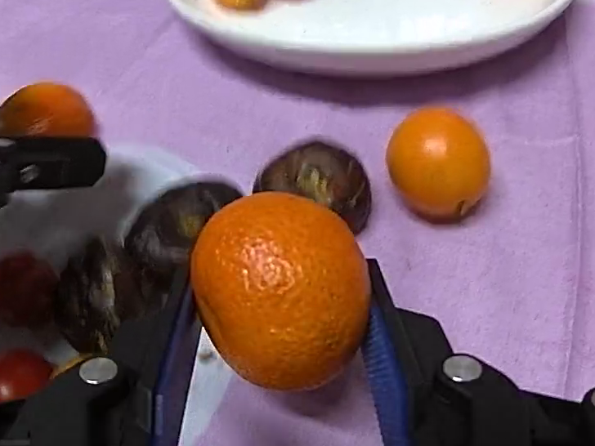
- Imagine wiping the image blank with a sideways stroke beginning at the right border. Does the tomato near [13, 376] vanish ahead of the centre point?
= no
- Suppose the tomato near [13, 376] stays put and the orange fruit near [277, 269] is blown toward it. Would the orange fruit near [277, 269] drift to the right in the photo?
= no
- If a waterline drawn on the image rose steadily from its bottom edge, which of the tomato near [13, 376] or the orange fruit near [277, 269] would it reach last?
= the orange fruit
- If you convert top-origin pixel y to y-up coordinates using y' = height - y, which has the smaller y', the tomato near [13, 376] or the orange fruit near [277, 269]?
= the tomato
